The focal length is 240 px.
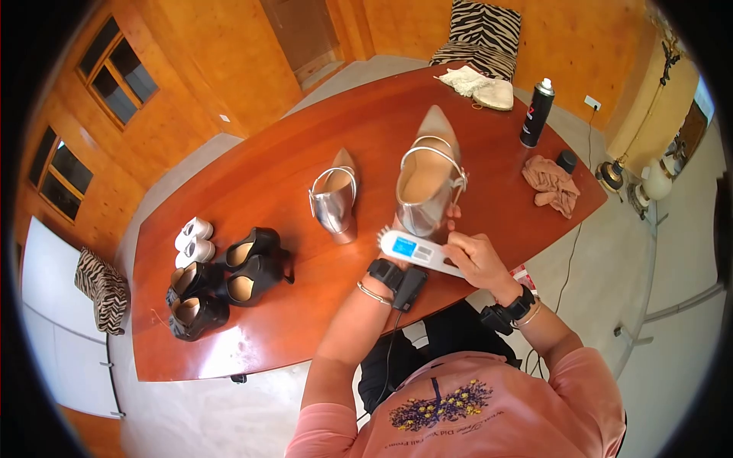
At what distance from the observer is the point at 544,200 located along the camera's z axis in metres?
0.403

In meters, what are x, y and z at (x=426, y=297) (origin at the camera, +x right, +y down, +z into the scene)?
(0.099, 0.124, 0.420)

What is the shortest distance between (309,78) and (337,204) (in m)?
2.564

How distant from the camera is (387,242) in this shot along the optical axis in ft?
0.982

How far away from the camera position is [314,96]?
2179 millimetres

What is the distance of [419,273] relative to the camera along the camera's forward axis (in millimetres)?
346

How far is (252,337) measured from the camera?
0.412m

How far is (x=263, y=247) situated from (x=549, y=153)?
699 millimetres

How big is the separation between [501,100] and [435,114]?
1.221 feet

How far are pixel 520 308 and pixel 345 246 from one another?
1.112 feet

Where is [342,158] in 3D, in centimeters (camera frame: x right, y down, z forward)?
(-7.2, -17.2, 52.9)

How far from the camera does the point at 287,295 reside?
1.437 feet

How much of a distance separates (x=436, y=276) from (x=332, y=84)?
101.92 inches

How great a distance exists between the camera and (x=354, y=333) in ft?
1.090

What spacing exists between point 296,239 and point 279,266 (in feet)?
0.351

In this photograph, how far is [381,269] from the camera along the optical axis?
0.358 metres

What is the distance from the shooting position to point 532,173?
0.420 metres

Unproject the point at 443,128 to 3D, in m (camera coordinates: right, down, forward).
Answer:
(0.117, -0.172, 0.352)
